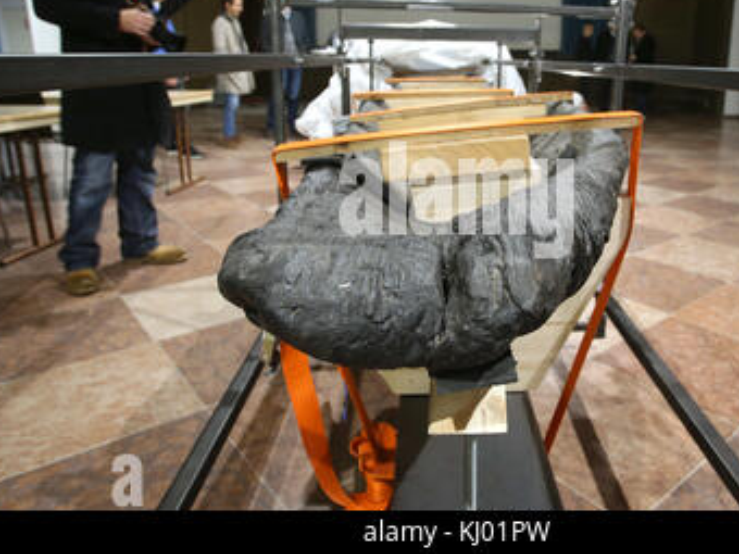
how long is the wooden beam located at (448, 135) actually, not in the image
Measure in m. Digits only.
0.67
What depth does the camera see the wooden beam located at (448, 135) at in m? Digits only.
1.30
